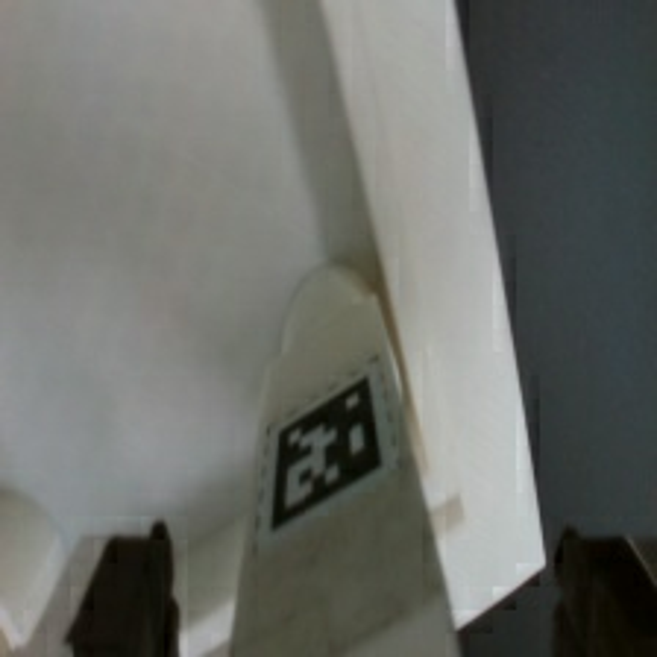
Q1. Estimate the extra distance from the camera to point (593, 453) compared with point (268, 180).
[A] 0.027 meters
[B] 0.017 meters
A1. A

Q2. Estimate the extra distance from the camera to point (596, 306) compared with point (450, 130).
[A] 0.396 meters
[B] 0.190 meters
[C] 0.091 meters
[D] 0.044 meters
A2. D

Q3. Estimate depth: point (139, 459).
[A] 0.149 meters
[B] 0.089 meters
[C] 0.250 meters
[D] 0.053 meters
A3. A

